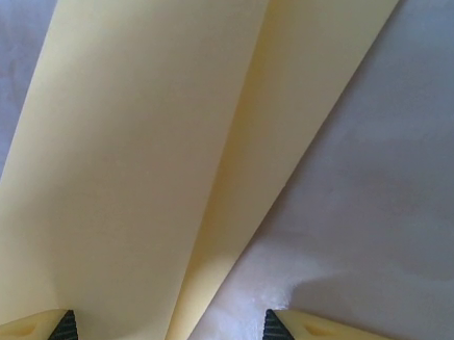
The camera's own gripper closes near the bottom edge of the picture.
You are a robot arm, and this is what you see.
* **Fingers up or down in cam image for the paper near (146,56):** up
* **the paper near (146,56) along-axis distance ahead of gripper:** 26 millimetres
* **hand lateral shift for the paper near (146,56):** left 6 millimetres
